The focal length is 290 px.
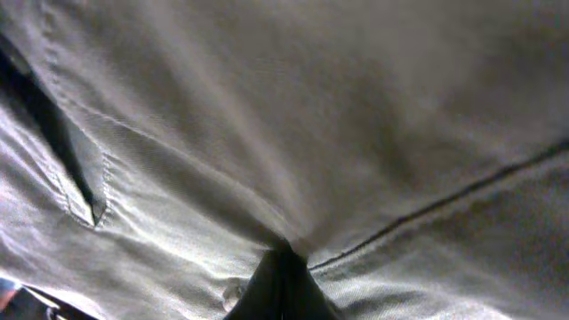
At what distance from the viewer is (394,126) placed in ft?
0.200

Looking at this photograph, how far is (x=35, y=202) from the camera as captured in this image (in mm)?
165

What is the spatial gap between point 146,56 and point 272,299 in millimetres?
69

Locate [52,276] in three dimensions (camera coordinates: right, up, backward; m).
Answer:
(-0.176, -0.090, -0.219)

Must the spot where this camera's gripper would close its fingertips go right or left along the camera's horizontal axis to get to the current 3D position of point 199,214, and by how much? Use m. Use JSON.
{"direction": "left", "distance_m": 0.030}

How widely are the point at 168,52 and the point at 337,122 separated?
0.046m

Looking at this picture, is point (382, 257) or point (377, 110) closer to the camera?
point (377, 110)

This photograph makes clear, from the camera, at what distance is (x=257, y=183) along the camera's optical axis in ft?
0.287

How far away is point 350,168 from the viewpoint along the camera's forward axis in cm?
7.2

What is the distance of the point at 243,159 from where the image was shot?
0.084 metres

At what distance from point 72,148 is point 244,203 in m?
0.079

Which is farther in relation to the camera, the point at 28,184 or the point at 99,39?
the point at 28,184

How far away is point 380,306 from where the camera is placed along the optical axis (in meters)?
0.100

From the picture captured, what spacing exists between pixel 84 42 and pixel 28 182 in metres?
0.117

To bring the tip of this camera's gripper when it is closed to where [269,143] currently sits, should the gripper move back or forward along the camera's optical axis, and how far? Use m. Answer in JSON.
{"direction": "back", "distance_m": 0.018}

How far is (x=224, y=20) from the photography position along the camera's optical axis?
0.059 m

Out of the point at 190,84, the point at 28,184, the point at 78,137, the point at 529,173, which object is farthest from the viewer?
the point at 28,184

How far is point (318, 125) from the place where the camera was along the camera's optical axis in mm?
68

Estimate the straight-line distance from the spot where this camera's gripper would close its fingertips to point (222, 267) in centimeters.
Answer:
4.1

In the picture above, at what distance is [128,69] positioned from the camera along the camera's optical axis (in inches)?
3.19

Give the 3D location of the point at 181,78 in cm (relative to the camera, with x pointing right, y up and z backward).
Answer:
(-2.6, 2.1, -7.6)

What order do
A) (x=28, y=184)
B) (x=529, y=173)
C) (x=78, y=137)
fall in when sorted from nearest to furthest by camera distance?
1. (x=529, y=173)
2. (x=78, y=137)
3. (x=28, y=184)

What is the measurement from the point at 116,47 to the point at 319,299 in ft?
0.269

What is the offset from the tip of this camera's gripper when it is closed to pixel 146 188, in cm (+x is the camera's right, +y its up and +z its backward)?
(-5.2, 2.4, -1.5)

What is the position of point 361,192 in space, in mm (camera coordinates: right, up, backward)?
(20, -9, -74)

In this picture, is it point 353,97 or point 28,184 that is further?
point 28,184

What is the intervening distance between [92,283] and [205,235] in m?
0.149
